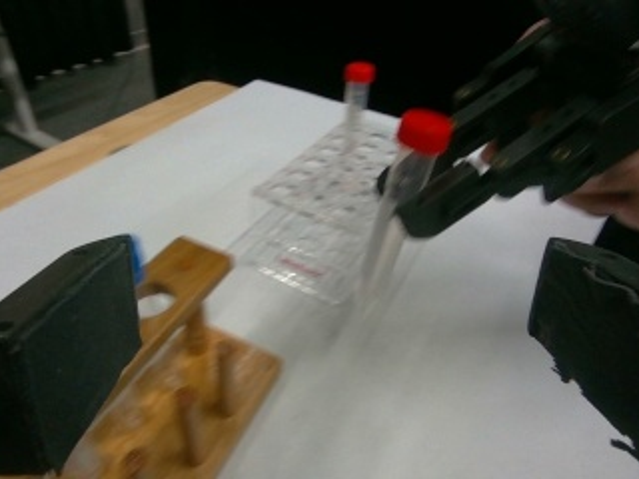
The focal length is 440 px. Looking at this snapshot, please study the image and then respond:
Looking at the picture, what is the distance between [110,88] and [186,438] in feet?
7.592

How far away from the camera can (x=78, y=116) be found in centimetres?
184.2

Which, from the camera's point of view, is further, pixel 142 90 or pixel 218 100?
pixel 142 90

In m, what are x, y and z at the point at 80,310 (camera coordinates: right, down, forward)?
(-0.039, 0.012, 0.069)

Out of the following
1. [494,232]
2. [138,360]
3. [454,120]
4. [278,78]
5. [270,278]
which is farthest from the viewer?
[278,78]

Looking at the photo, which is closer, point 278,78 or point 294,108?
point 294,108

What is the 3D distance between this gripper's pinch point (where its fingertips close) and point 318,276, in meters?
0.219

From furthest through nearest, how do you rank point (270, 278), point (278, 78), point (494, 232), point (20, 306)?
point (278, 78)
point (494, 232)
point (270, 278)
point (20, 306)

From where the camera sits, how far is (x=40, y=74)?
2050 mm

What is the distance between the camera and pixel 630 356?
0.230 feet

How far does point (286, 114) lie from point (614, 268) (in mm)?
529

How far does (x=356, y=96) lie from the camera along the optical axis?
0.369 m

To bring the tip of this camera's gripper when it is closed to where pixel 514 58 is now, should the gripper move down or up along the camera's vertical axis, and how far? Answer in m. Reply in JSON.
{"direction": "up", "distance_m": 0.095}

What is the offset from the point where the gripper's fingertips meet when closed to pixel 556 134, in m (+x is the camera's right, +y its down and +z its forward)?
(0.093, -0.050, 0.066)

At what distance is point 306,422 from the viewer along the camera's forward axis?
25.1cm

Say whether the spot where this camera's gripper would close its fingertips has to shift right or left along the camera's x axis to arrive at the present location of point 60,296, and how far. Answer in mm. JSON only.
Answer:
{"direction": "left", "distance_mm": 42}

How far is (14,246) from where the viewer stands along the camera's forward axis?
0.333 m

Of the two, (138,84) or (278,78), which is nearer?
(278,78)

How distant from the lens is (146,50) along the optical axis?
100.94 inches

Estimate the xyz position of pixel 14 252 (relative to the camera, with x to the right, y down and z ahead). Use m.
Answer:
(-0.242, 0.010, 0.328)

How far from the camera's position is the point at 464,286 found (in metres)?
0.352

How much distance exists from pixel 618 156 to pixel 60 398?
0.207 meters

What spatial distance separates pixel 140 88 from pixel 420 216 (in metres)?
2.295

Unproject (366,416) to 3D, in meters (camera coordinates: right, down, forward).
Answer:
(0.027, 0.104, 0.257)

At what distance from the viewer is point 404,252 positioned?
37.8 cm

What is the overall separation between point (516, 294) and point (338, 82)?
2.752 ft

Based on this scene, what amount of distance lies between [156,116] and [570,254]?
1.923 feet
